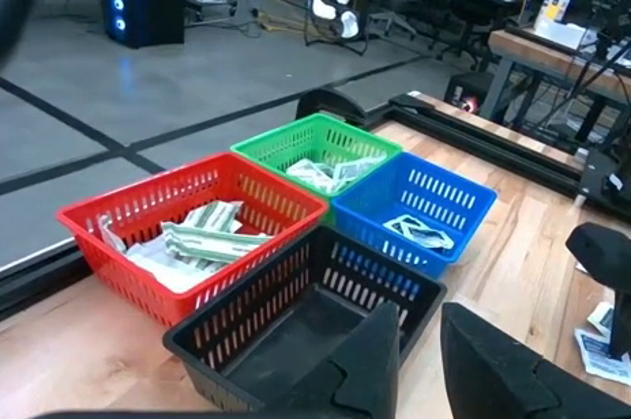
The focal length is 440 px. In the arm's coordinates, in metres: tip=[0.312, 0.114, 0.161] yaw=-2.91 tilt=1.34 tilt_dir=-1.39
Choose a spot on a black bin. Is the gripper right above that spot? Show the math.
Black bin: at (252, 340)
Spot straight below the gripper: below the image
Gap right in the image ≈ -0.068 m
Gap up in the image ≈ 0.132 m
Image right, in the arm's axes = (cos(yaw), sin(yaw)) = (cos(-2.91), sin(-2.91)) = (-0.973, -0.230)
Image up, in the arm's axes = (-sin(yaw), cos(yaw)) = (0.230, -0.973)
Move = gap right * image right + gap up * image up = -0.068 * (-0.973, -0.230) + 0.132 * (0.230, -0.973) = (0.097, -0.113) m
New position = tip + move = (0.312, 0.114) + (0.097, -0.113) = (0.409, 0.001) m
Distance to move = sqrt(0.097^2 + (-0.113)^2) = 0.149 m
Lined up (within 0.02 m)? 0.149 >= 0.02, so no
